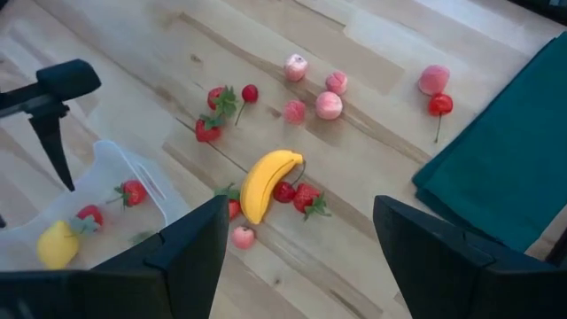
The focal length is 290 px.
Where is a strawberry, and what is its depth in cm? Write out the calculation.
Position in the image: (310, 204)
Edge pixels: (303, 183), (312, 213)
Size in the image = sqrt((312 - 303)**2 + (213 - 183)**2) = 31 px
True size ~ 3.5 cm
Depth = focal length * true size / size in the image = 290 * 3.5 / 31 = 32.7 cm
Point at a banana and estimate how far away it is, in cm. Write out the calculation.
Position in the image: (275, 165)
Edge pixels: (242, 213), (287, 150)
Size in the image = sqrt((287 - 242)**2 + (213 - 150)**2) = 77 px
True size ~ 8.9 cm
Depth = focal length * true size / size in the image = 290 * 8.9 / 77 = 33.5 cm
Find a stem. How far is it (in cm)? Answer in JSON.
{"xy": [296, 181], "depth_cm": 35.2}
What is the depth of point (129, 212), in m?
0.382
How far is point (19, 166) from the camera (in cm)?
42.7
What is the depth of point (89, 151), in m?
0.410
